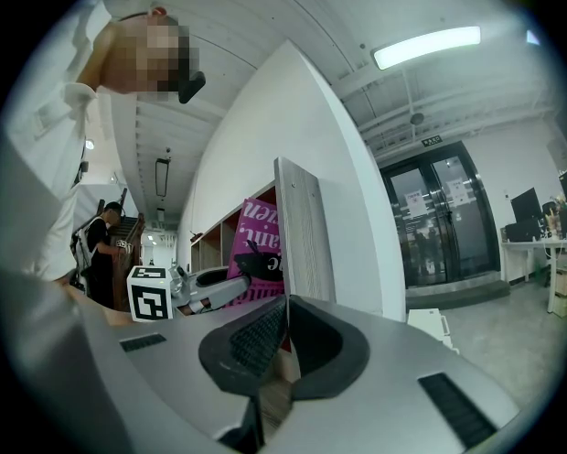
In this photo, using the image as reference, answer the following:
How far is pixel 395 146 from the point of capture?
1.821 metres

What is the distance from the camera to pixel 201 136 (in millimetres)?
1596

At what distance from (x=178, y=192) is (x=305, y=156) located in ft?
11.464

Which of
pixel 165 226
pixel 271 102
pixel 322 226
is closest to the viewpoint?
pixel 322 226

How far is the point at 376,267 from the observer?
0.210 meters

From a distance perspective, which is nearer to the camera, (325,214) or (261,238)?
(261,238)

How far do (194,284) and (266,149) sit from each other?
1.684ft

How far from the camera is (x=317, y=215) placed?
273 mm

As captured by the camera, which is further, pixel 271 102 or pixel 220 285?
pixel 271 102

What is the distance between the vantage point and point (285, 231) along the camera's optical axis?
7.67 inches

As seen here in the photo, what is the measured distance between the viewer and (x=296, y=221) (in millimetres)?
218

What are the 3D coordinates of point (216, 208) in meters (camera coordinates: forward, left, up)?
(0.887, 0.459, 0.128)

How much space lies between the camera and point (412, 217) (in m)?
1.980

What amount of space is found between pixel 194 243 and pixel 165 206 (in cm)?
374.0

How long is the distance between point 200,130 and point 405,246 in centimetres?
386.6

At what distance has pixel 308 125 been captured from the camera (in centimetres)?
35.9

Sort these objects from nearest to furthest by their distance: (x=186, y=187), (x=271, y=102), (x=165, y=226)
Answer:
(x=271, y=102) → (x=186, y=187) → (x=165, y=226)

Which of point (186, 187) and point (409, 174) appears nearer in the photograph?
point (409, 174)

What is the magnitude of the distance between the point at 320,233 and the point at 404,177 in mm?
3097

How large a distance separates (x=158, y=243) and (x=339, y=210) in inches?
244.31

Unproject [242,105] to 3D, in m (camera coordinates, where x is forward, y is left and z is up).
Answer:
(0.878, 0.333, 0.975)

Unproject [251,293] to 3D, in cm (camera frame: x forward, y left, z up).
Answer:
(23.6, 6.0, -12.2)

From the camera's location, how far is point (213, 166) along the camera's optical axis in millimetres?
1153
